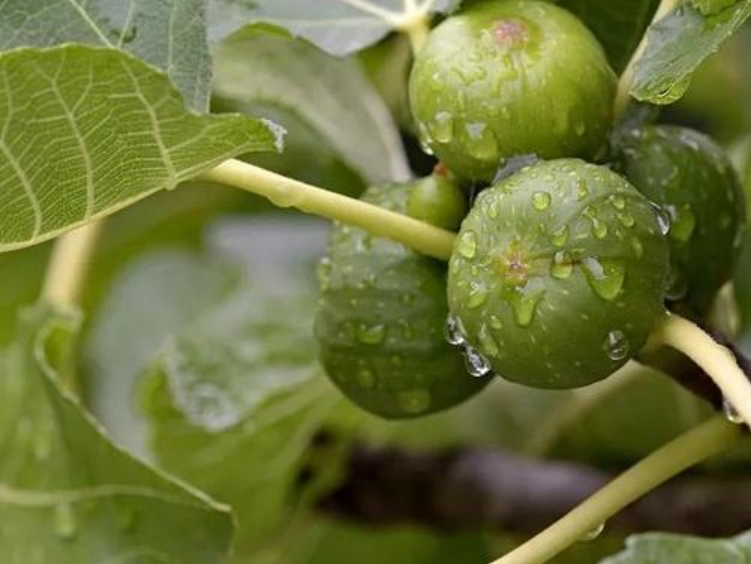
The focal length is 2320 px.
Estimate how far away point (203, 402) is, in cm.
56.1
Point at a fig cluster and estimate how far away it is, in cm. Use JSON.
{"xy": [526, 225], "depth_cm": 38.9}
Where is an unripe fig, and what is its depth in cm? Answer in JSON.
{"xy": [387, 321], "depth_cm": 42.3}
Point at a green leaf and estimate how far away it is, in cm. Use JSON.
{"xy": [312, 98], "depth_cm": 51.7}
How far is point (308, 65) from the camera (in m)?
0.514
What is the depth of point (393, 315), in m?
0.422
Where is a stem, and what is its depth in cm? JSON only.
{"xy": [335, 207], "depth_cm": 40.3}
